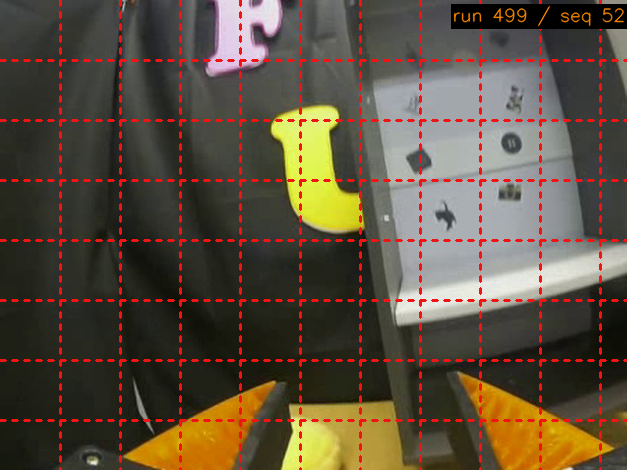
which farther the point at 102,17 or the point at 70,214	the point at 102,17
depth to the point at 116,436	0.976 m
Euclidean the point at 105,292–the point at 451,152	0.958 m
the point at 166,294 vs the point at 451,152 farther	the point at 166,294
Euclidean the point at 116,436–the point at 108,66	1.254 m
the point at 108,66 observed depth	1.227 m
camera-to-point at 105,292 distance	1.097 m
